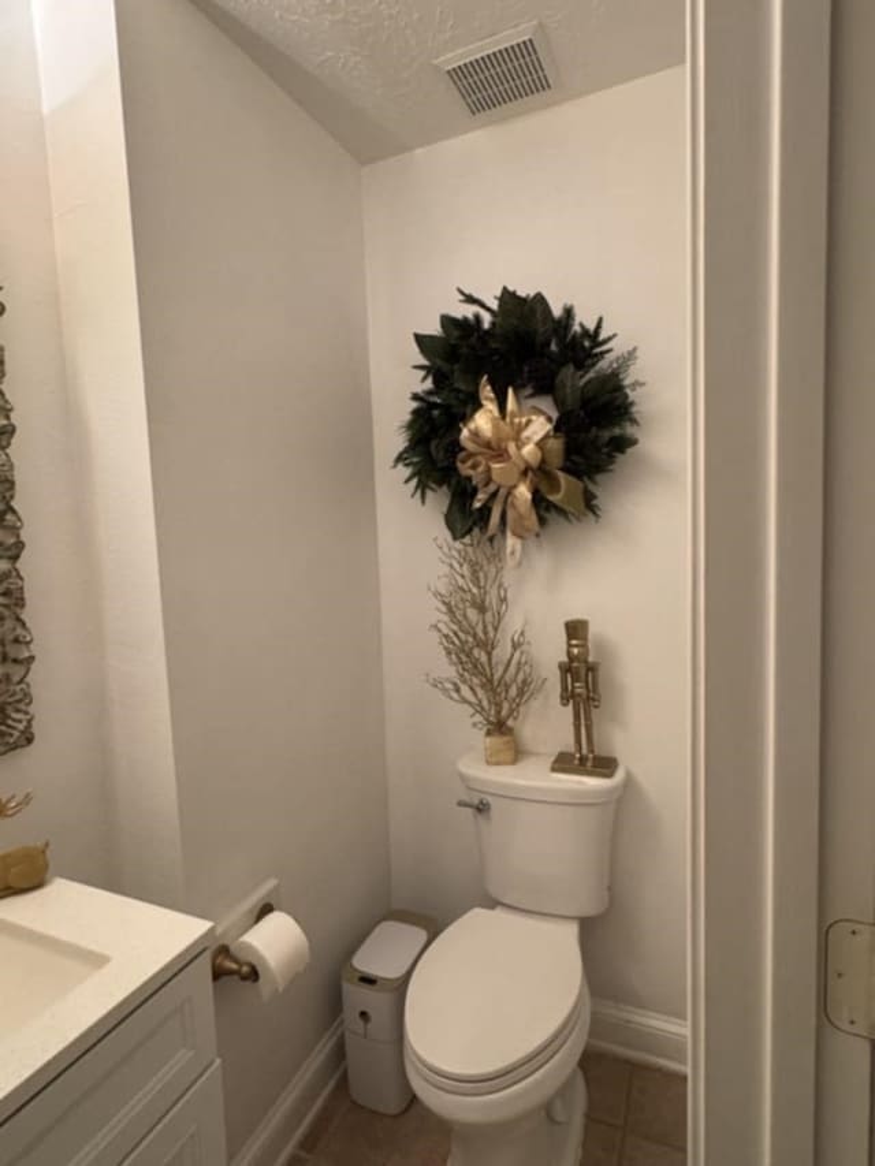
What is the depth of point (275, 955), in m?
1.19
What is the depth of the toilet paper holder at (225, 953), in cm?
119.4
